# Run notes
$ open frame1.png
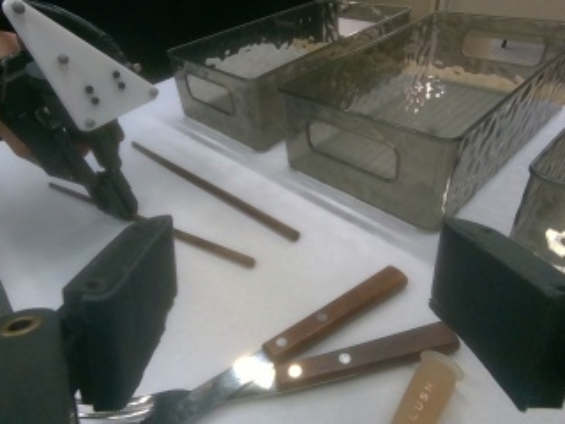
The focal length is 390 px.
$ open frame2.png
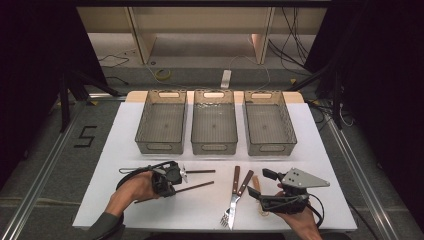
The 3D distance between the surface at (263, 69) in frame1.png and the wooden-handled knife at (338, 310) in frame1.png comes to 40.5cm.
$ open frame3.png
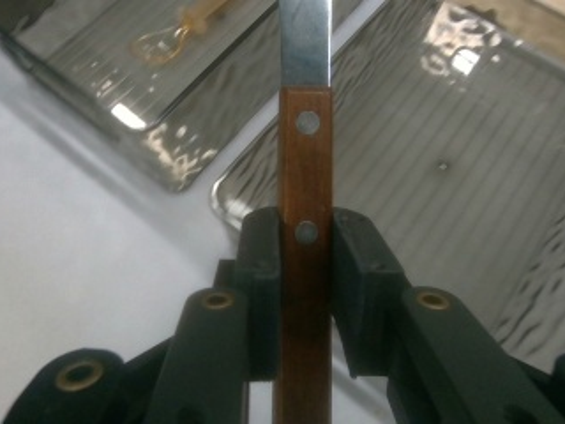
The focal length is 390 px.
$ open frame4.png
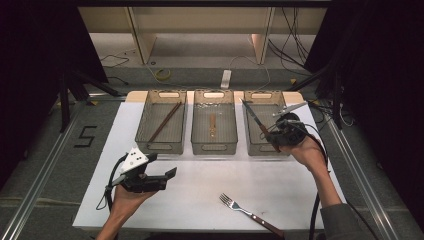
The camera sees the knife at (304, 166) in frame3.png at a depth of 8.5cm.
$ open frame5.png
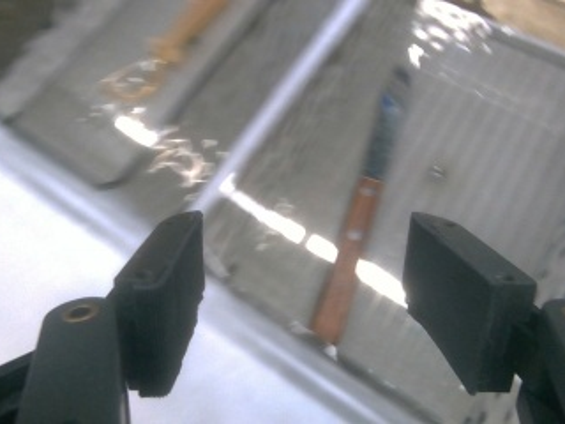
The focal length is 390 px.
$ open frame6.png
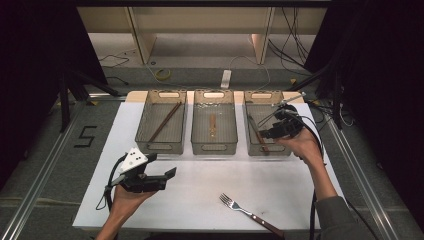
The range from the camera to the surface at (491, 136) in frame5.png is 24.9cm.
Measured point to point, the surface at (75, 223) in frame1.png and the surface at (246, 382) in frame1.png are 22.3cm apart.
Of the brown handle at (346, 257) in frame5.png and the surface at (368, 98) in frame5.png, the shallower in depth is the brown handle at (346, 257) in frame5.png.
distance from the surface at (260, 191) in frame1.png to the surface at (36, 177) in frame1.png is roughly 24.6cm
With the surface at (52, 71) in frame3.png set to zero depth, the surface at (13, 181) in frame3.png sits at 6.1cm.
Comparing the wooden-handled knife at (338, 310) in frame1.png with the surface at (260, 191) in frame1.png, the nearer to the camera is the wooden-handled knife at (338, 310) in frame1.png.
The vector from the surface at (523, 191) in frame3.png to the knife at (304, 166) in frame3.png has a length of 22.3cm.
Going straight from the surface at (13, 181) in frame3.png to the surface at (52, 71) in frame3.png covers 10.0cm.
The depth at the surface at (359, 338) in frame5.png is 21.2cm.
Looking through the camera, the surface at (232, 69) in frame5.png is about 27.0cm away.
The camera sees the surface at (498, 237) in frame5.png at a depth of 22.8cm.
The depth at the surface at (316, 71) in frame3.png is 8.6cm.
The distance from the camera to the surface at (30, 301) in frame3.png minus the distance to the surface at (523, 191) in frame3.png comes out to -3.6cm.
